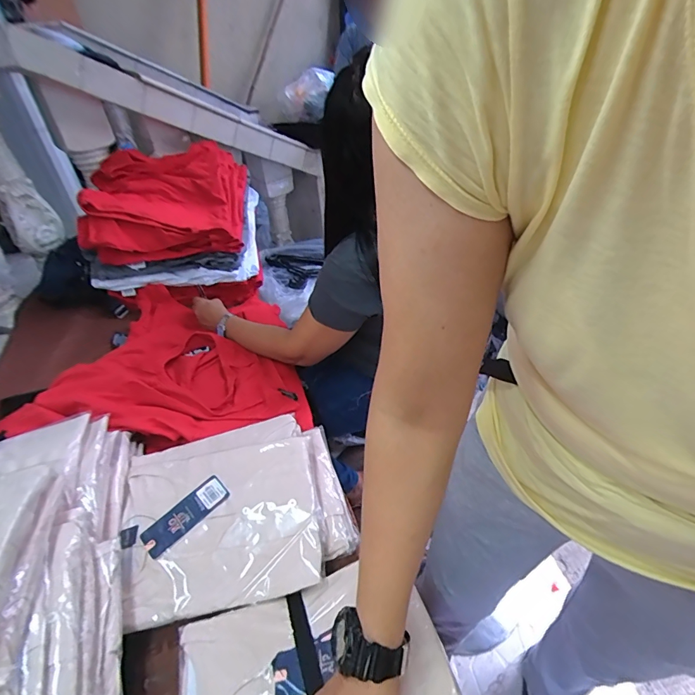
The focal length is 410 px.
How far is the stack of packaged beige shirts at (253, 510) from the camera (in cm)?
58.7
